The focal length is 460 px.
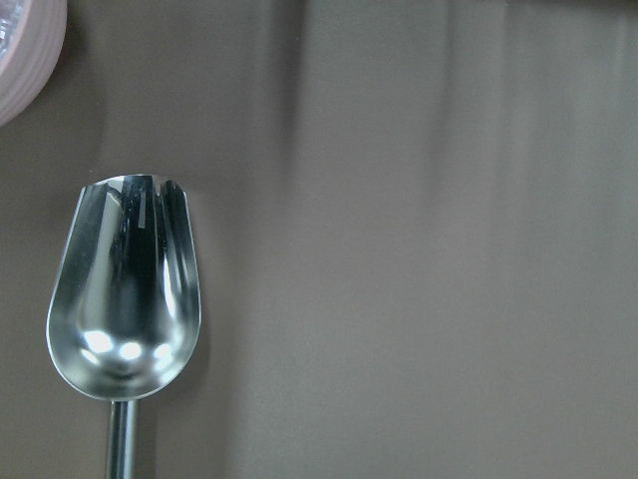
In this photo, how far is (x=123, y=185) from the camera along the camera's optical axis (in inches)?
12.45

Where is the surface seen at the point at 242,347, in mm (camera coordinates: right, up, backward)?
(-57, -80, -338)

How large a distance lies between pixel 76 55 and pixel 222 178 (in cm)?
13.3

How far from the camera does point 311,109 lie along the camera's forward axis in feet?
1.078

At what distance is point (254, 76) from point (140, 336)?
0.195 meters

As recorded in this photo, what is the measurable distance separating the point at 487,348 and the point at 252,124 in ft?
0.779

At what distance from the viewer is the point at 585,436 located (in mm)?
346

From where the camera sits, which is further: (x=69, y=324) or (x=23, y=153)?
(x=23, y=153)

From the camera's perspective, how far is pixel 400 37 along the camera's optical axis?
327mm

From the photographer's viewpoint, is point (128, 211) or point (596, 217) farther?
point (596, 217)

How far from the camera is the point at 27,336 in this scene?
33.3 centimetres

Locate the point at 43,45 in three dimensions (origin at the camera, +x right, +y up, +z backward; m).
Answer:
(-0.154, 0.107, -0.256)

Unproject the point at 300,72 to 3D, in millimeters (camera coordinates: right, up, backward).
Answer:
(-14, 117, -327)

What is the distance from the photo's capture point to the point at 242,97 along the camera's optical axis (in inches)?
12.88

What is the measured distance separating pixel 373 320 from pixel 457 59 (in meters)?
0.197

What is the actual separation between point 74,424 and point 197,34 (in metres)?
0.296

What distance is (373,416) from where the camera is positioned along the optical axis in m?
0.342

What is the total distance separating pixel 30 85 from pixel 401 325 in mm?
283

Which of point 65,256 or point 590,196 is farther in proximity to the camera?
point 590,196

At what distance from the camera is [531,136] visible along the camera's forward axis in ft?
1.090

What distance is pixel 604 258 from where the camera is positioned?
338 millimetres
